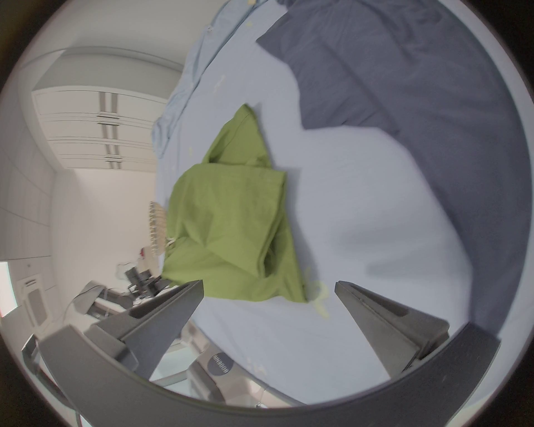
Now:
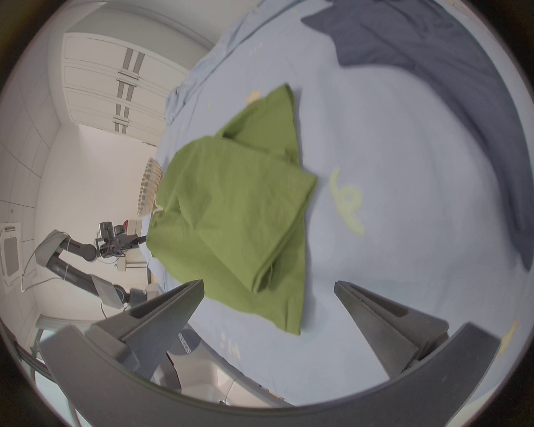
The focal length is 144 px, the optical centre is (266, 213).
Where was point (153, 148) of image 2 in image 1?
[151, 175]
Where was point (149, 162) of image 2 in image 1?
[152, 208]
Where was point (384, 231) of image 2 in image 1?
[342, 320]
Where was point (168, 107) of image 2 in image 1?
[155, 140]
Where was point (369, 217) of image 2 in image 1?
[331, 310]
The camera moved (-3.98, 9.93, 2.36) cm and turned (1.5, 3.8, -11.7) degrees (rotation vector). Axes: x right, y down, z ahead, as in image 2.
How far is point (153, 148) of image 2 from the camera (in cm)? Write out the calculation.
Same point in image 1: (151, 175)
Lens distortion: too large to triangulate
Depth ≈ 190.8 cm
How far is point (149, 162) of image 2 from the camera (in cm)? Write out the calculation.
Same point in image 1: (152, 208)
Lens distortion: too large to triangulate
Depth ≈ 47.7 cm
